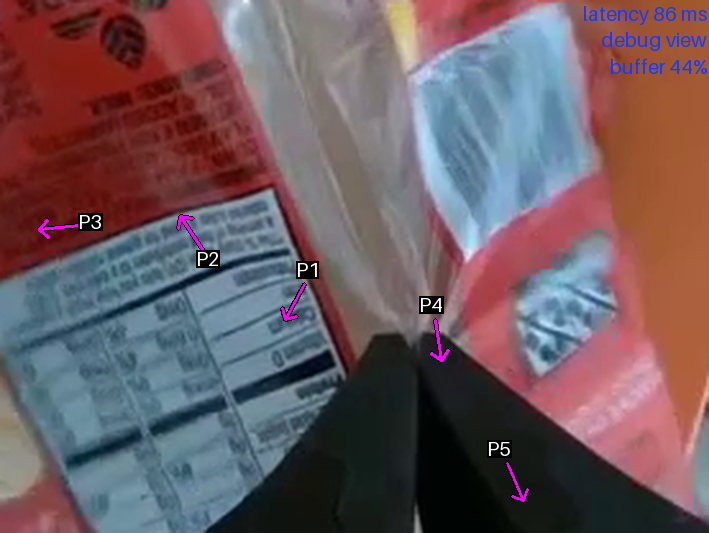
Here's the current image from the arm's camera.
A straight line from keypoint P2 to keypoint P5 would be 0.07 meters long.
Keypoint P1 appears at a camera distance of 0.12 meters.
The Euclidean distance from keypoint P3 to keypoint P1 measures 0.04 meters.
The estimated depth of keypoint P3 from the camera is 0.12 meters.
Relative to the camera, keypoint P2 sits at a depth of 0.12 meters.
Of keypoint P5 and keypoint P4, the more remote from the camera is keypoint P4.
